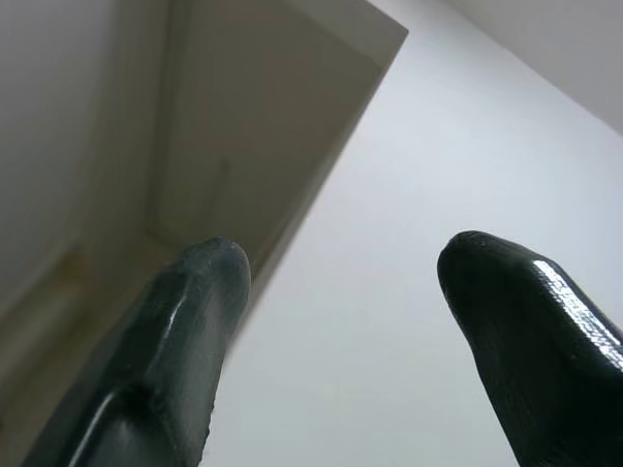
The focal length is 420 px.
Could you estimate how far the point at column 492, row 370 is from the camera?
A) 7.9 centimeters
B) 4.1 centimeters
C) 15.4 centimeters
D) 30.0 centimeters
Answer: A
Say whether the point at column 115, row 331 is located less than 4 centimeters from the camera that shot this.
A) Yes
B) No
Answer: B
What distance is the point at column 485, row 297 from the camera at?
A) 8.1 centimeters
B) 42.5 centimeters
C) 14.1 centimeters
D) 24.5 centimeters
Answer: A
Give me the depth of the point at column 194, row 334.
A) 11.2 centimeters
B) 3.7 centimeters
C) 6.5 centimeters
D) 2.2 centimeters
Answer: C
